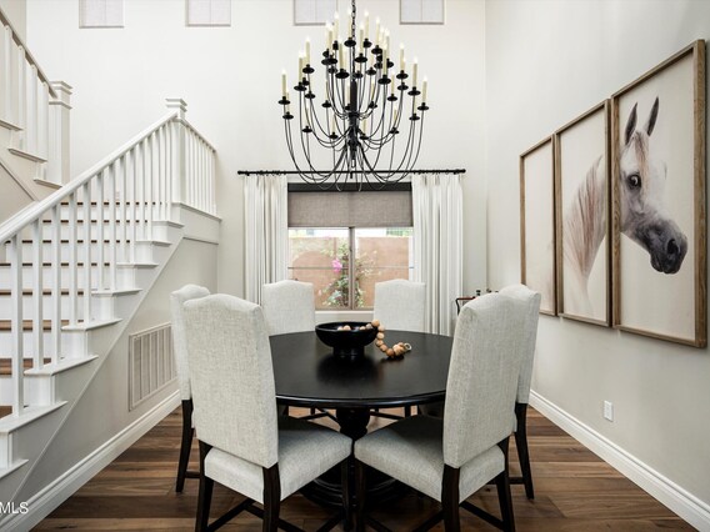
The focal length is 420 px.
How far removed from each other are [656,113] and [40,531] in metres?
3.47

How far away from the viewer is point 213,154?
14.0 feet

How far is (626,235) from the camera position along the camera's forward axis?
91.7 inches

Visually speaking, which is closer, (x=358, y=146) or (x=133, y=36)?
(x=358, y=146)

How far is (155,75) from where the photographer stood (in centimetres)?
432

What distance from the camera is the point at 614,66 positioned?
246 cm

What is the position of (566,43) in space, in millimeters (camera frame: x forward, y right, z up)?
(2922, 1451, 1533)

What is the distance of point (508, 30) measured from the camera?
388 cm

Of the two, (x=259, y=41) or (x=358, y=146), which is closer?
(x=358, y=146)

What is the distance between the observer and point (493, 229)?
431cm

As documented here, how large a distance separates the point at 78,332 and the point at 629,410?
117 inches

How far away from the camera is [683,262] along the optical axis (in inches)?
77.2

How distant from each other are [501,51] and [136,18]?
3749 millimetres

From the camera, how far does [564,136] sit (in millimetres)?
2963

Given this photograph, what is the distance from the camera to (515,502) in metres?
2.07

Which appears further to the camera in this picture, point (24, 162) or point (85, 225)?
point (24, 162)

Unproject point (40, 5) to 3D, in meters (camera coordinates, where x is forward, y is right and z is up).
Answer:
(4.26, -3.31, 2.75)

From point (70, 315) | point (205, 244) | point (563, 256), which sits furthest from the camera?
point (205, 244)

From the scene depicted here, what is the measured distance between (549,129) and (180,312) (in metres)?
2.88

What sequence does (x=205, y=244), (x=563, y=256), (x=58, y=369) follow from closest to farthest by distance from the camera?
(x=58, y=369)
(x=563, y=256)
(x=205, y=244)

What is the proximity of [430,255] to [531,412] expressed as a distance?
170 cm

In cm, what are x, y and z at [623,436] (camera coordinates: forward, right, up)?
(238, 149, -95)

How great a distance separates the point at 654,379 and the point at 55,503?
300 centimetres
